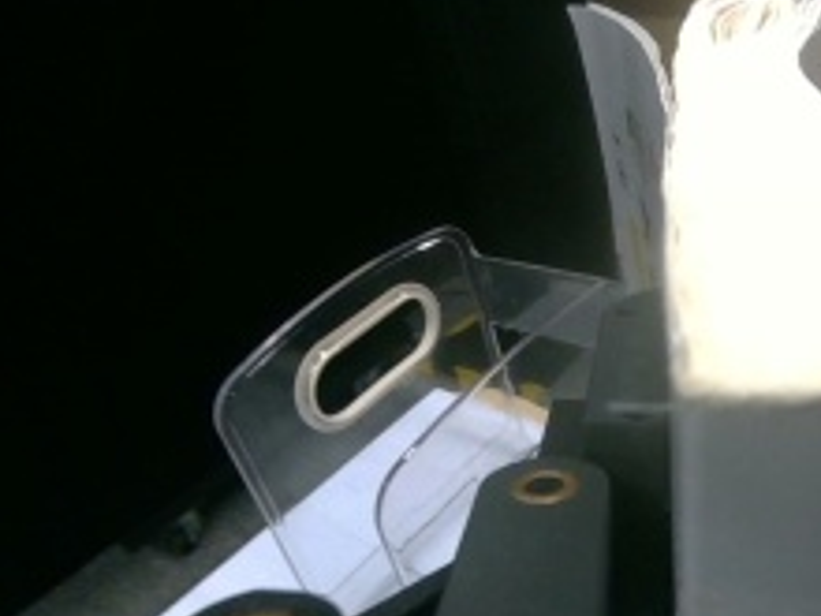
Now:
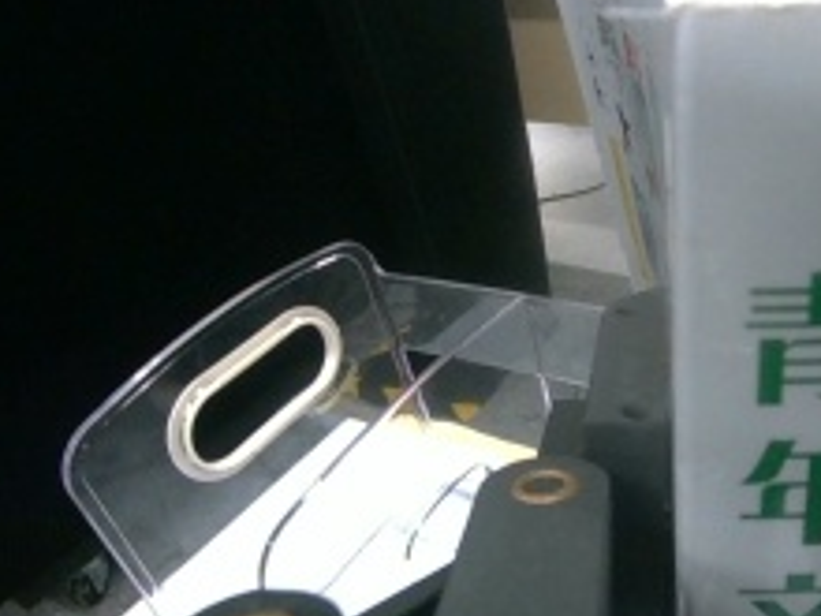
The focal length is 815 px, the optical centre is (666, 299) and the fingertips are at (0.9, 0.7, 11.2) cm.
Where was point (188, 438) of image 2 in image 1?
[312, 392]
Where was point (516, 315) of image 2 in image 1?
[595, 299]
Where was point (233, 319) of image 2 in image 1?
[352, 290]
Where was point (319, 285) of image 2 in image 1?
[422, 265]
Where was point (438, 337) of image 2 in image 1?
[522, 315]
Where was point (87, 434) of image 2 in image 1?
[234, 384]
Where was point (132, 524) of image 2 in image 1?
[263, 463]
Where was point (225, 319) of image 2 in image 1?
[346, 290]
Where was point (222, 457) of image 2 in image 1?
[338, 410]
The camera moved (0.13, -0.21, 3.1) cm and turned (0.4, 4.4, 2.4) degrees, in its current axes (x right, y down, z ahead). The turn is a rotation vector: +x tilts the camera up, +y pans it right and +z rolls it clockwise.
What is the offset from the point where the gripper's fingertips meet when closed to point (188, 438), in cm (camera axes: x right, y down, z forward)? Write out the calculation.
Same point in image 1: (312, 392)
Lens distortion: small
With the camera's turn undone = (312, 392) rotated by (-0.4, -4.4, -2.4) degrees = (239, 418)
Disparity in x = 239 - 188 = 51 px
Pixels from centre = 239 - 666 = -427 px
Depth = (focal length * move right - pixels from centre * move ahead) / disparity = (815 * 0.13 - (-427) * 3.1) / 51 = (105.95 - (-1323.7)) / 51 = 1429.65 / 51 = 28.0 cm
Right of the camera: about -16.6 cm
Down from the camera: about 4.8 cm
Offset = (right, down, depth) - fingertips = (-16.6, 4.8, 28.0) - (0.9, 0.7, 11.2) = (-17.5, 4.1, 16.8) cm
Between the fingers? no
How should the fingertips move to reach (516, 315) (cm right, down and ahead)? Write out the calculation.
Same point in image 1: (595, 299)
Lens distortion: small
With the camera's turn undone = (595, 299) rotated by (-0.4, -4.4, -2.4) degrees = (532, 309)
Disparity in x = 532 - 516 = 16 px
Pixels from centre = 532 - 666 = -134 px
Depth = (focal length * move right - pixels from centre * move ahead) / disparity = (815 * 0.13 - (-134) * 3.1) / 16 = (105.95 - (-415.4)) / 16 = 521.35 / 16 = 32.6 cm
Right of the camera = (x - centre x) * depth / focal length = (516 - 666) * 32.6 / 815 = -6.0 cm
Down from the camera = (y - centre y) * depth / focal length = (315 - 299) * 32.6 / 815 = 0.6 cm
Offset = (right, down, depth) - fingertips = (-6.0, 0.6, 32.6) - (0.9, 0.7, 11.2) = (-6.9, -0.1, 21.4) cm
Between the fingers? no
